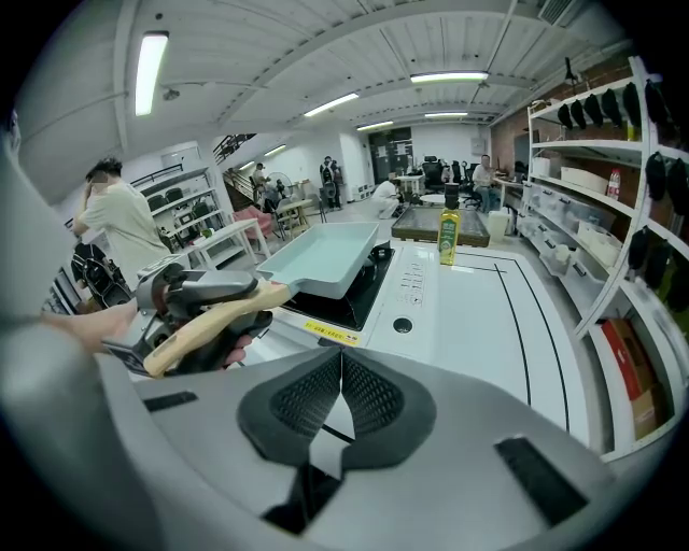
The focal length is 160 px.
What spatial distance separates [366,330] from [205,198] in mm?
4112

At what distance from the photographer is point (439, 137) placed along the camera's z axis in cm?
402.3

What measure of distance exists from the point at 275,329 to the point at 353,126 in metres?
6.54

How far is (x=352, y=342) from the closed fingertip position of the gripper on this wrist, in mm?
83

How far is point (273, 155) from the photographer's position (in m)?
5.08

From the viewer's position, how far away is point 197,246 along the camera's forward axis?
1.44 metres

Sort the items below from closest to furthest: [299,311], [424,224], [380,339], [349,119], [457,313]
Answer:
[380,339] < [299,311] < [457,313] < [424,224] < [349,119]

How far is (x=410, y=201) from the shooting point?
3515 mm

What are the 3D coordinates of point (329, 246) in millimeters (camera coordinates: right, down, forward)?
(-34, -53, 356)

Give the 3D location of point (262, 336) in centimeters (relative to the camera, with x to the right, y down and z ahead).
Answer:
(-17.6, 14.0, 30.9)

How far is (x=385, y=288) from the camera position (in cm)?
24.4

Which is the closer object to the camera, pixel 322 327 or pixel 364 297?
pixel 322 327

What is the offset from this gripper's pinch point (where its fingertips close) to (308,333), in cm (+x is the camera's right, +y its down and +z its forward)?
(-4.2, 3.1, 10.2)

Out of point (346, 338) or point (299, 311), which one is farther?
point (299, 311)

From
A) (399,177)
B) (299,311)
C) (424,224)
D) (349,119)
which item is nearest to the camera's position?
(299,311)

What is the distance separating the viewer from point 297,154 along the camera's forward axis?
4.80 m

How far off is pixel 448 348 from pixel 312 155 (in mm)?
6052

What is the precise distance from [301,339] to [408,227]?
1018 millimetres

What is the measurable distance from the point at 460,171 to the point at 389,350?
21.442ft

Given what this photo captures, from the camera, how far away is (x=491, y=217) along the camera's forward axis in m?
1.85

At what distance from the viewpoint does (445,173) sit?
378.5 centimetres

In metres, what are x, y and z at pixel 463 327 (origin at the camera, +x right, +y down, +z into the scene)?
(0.213, 0.103, 0.245)

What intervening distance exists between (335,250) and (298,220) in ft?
10.37

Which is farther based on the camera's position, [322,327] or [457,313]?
[457,313]

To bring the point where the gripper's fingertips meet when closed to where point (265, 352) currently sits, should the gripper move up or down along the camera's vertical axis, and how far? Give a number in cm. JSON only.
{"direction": "down", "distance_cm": 10.5}

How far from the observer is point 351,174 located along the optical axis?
16.109ft

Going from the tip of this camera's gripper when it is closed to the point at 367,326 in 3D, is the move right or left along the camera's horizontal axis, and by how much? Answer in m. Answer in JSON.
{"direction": "right", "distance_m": 0.035}
